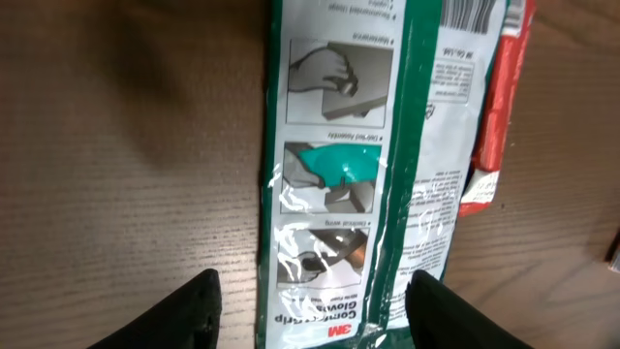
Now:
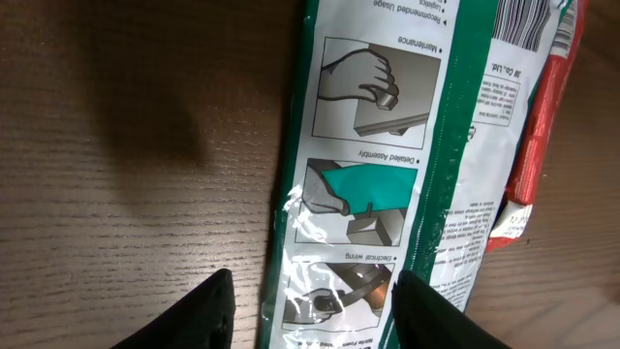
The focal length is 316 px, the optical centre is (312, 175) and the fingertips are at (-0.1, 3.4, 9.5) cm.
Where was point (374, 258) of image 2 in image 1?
[350, 223]
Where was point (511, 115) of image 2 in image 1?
[468, 92]
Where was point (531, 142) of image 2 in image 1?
[491, 115]
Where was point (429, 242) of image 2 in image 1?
[399, 208]
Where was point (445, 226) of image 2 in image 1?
[413, 194]
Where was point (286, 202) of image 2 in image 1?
[270, 179]
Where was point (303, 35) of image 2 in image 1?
[272, 40]
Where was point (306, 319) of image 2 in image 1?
[297, 278]
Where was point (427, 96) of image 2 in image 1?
[384, 82]
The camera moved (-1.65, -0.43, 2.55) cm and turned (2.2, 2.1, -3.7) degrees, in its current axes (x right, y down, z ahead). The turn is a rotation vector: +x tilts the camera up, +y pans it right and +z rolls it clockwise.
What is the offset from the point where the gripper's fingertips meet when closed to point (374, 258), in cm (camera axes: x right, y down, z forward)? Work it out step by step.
Match in image 1: (350, 223)
Lens distortion: small
With the camera's turn undone = (350, 223) rotated by (-2.2, -2.1, 3.7) degrees = (335, 237)
Shift in x = 335 - 374 = -39 px
Pixels from centre = 335 - 312 = 23 px
Depth = (focal length · move right - pixels from centre · move ahead) / shift = (316 · (-1.65) - 23 · 2.55) / (-39) = (-521.4 - 58.65) / (-39) = -580.05 / (-39) = 14.9 cm
Right of the camera = (x - centre x) · depth / focal length = (374 - 312) · 14.9 / 316 = 2.9 cm
Down from the camera = (y - centre y) · depth / focal length = (258 - 175) · 14.9 / 316 = 3.9 cm
Offset = (right, down, depth) - fingertips = (2.9, 3.9, 14.9) - (-0.1, 3.4, 9.5) = (3.0, 0.5, 5.4) cm
Would the fingertips close on that exact spot? no
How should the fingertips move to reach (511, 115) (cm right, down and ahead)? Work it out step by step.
Match in image 1: (468, 92)
Lens distortion: small
With the camera's turn undone = (468, 92) rotated by (-2.2, -2.1, 3.7) degrees = (457, 116)
Shift in x = 457 - 511 = -54 px
Pixels from centre = 457 - 312 = 145 px
Depth = (focal length · move right - pixels from centre · move ahead) / shift = (316 · (-1.65) - 145 · 2.55) / (-54) = (-521.4 - 369.75) / (-54) = -891.15 / (-54) = 16.5 cm
Right of the camera = (x - centre x) · depth / focal length = (511 - 312) · 16.5 / 316 = 10.4 cm
Down from the camera = (y - centre y) · depth / focal length = (115 - 175) · 16.5 / 316 = -3.1 cm
Offset = (right, down, depth) - fingertips = (10.4, -3.1, 16.5) - (-0.1, 3.4, 9.5) = (10.5, -6.5, 7.0) cm
Would the fingertips close on that exact spot? no
